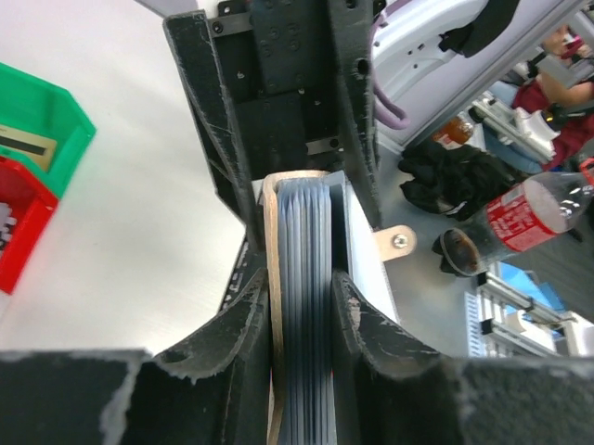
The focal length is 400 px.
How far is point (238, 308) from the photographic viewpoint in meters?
0.103

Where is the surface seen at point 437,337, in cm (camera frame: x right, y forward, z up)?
(25.2, 71.0, -20.7)

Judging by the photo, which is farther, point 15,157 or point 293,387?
point 15,157

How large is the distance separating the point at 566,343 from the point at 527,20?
689 mm

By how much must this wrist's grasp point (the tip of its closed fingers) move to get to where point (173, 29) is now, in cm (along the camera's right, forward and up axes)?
(-6.1, 4.4, 11.2)

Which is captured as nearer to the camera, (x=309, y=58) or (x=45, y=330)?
(x=309, y=58)

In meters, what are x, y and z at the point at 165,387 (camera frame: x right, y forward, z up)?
(-0.014, 0.044, -0.018)

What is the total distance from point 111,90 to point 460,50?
0.501 meters

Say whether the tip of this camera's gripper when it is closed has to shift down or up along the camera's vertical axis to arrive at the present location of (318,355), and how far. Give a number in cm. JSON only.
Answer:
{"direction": "down", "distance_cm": 2.2}

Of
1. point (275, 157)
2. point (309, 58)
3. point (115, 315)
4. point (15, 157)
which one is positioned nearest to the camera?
point (309, 58)

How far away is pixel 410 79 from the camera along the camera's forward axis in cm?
50.6

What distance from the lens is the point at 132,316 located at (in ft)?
1.563

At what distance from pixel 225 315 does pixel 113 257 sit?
17.79 inches

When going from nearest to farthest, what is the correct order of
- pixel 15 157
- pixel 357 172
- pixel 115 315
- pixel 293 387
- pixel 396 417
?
pixel 396 417 → pixel 293 387 → pixel 357 172 → pixel 15 157 → pixel 115 315

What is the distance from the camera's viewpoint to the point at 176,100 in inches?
26.62

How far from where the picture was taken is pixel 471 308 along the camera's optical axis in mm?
798

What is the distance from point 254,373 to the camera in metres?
0.092

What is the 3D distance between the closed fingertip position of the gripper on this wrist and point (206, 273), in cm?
42.4

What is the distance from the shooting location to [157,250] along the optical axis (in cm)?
53.2

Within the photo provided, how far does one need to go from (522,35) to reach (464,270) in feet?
1.480

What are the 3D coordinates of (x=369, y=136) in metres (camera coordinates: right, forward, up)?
(0.036, 0.195, 0.042)

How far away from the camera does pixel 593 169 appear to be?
1.978 feet

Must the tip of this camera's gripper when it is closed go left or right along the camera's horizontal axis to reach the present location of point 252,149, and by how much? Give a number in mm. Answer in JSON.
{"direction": "left", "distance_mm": 28}

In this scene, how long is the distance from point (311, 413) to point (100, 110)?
59.7cm

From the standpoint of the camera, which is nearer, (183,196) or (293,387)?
(293,387)

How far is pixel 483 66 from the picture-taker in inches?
30.62

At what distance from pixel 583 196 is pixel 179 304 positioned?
0.627 m
